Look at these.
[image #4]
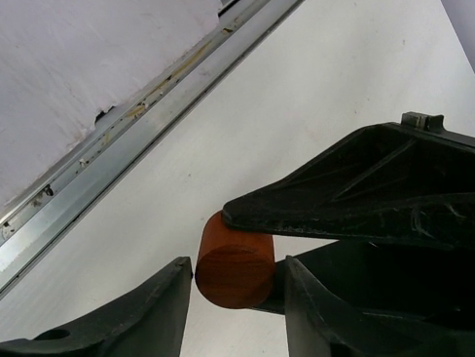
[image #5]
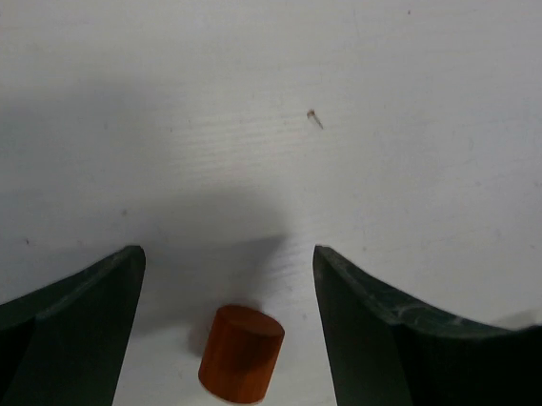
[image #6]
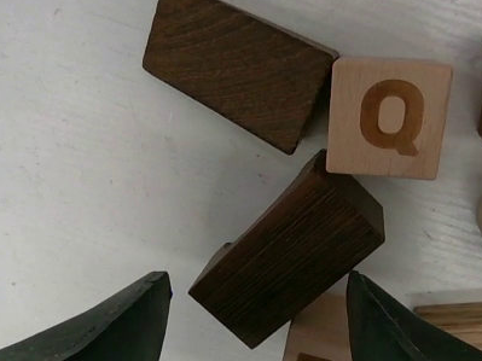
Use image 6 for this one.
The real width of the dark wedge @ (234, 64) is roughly thirty millimetres.
